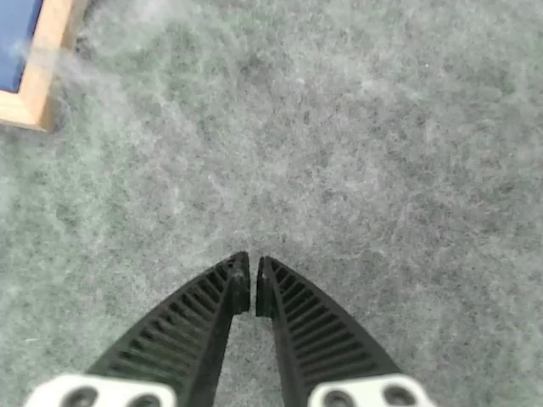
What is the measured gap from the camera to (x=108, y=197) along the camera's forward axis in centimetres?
13.4

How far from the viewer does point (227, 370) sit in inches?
5.20

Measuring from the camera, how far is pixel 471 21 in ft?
0.48

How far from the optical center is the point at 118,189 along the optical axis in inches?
5.31

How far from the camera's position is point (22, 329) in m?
0.13

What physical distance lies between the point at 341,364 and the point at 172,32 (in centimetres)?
12.3

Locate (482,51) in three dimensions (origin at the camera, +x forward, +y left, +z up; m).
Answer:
(0.146, -0.077, 0.058)

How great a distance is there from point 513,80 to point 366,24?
0.196ft

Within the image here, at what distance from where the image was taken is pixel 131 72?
13.7 centimetres

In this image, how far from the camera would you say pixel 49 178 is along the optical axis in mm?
134

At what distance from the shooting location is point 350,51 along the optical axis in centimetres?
14.3

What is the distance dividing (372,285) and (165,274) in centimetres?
7.3

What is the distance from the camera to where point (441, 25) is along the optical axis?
0.478ft

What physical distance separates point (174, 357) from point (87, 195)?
7.6 cm

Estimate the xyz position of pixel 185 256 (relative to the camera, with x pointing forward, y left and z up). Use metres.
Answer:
(0.134, 0.033, -0.018)

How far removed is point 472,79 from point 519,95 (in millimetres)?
19

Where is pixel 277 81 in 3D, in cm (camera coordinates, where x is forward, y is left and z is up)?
(14.1, 0.1, 4.5)

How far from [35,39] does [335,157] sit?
0.363ft
